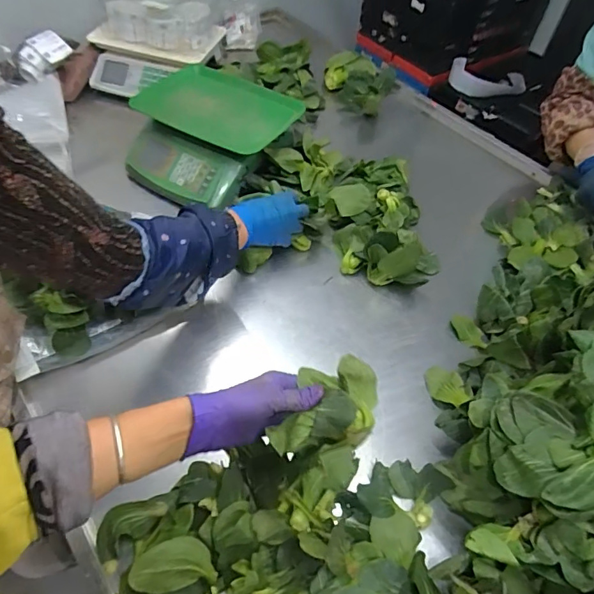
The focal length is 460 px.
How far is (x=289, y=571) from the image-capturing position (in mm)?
481

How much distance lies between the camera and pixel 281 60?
119.9 cm

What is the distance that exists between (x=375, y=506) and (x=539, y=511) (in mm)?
171

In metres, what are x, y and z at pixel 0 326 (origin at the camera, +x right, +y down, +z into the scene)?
(-0.368, 0.037, 0.574)

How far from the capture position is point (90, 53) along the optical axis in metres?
1.049

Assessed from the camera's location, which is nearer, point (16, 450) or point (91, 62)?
point (16, 450)

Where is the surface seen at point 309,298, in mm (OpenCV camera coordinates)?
(20, 3, 756)

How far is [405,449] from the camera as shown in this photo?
0.609 m

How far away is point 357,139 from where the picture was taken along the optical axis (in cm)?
118.3

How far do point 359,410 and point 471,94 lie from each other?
5.052 feet

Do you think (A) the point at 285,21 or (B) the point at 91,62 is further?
(A) the point at 285,21

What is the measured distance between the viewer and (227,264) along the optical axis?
664 millimetres

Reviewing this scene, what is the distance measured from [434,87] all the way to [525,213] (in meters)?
0.911

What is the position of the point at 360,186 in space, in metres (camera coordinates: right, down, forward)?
(0.119, -0.207, 0.863)

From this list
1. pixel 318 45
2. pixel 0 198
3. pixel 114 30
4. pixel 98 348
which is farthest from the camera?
pixel 318 45

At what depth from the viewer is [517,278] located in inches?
28.24

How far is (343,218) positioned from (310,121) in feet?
1.235

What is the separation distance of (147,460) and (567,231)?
2.637 ft

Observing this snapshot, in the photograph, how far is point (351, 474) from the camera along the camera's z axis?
0.579 m

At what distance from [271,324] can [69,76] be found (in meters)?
0.747

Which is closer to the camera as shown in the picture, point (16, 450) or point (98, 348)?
point (16, 450)

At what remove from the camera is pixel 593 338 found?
0.489m

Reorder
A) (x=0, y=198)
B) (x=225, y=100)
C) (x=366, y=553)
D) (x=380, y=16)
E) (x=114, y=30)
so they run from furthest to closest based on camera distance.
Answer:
(x=380, y=16) > (x=114, y=30) > (x=225, y=100) > (x=366, y=553) > (x=0, y=198)
